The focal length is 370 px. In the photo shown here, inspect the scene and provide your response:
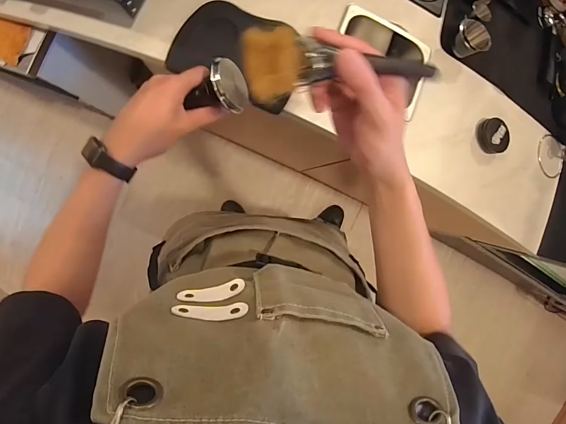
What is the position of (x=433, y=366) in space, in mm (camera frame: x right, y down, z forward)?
(124, 118, 258)

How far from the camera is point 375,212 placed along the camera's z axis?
37.2 centimetres

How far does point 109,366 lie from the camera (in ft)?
0.676

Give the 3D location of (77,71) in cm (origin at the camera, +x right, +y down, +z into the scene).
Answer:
(-50.6, -36.6, 79.2)

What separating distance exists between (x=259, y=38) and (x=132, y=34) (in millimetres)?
403

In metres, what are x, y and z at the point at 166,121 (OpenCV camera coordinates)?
(-0.119, -0.095, 0.366)

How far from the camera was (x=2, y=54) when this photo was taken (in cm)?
56.2

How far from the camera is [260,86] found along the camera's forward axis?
26.3cm

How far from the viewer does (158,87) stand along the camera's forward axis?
1.143 ft

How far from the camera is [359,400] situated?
220 millimetres

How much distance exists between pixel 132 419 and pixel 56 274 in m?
0.217

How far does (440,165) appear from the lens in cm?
62.6

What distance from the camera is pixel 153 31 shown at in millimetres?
534

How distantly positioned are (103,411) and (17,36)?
74.5cm

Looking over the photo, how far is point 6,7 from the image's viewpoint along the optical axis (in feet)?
1.628

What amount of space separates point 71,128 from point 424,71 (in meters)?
1.351
